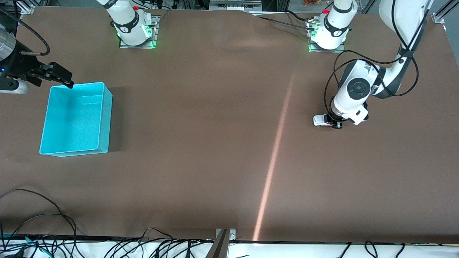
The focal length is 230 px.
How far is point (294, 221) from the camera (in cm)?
97.3
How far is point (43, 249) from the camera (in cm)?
94.6
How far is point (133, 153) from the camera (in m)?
1.069
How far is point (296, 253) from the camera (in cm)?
94.4
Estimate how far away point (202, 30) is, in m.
1.265
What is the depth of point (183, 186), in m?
1.021
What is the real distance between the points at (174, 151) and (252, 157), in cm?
35.7
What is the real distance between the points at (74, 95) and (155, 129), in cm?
44.7
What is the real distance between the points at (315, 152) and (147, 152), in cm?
76.3
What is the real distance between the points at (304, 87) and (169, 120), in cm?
68.6
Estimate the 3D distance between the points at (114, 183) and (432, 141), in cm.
145.9
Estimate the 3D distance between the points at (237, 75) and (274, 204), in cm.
64.4
